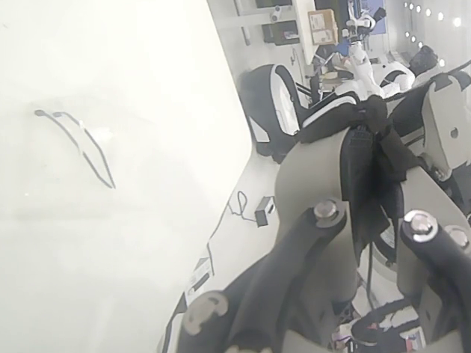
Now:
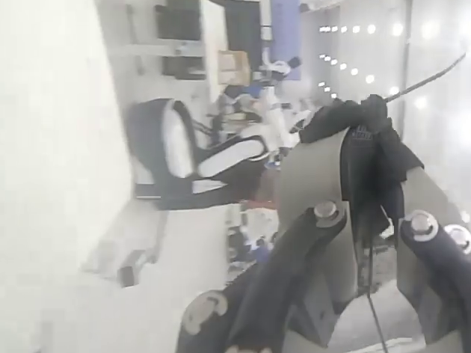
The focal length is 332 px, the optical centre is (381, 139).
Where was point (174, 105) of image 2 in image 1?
[277, 69]
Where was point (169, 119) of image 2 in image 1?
[275, 83]
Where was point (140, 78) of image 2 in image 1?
[247, 48]
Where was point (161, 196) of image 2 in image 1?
[276, 152]
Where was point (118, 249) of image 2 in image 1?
[252, 196]
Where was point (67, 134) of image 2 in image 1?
[194, 100]
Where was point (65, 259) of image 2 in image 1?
[209, 206]
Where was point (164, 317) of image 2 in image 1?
hidden
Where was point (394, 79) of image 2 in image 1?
out of view
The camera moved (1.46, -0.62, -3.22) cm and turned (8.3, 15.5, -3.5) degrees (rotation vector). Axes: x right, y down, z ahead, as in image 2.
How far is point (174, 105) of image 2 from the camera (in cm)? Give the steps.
Same point in image 1: (277, 69)
Lens distortion: small
Corrected for the turn = (277, 69) rotated by (-8.3, -15.5, 3.5) degrees = (174, 103)
Shift in y = 103 - 105 = -2 px, too small to triangulate
Depth ≈ 237.8 cm
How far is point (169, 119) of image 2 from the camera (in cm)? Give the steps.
Same point in image 1: (275, 83)
Lens distortion: small
Corrected for the turn = (275, 83) rotated by (-8.3, -15.5, 3.5) degrees = (169, 118)
Shift in y = 118 - 119 = -1 px, too small to triangulate
Depth ≈ 227.9 cm
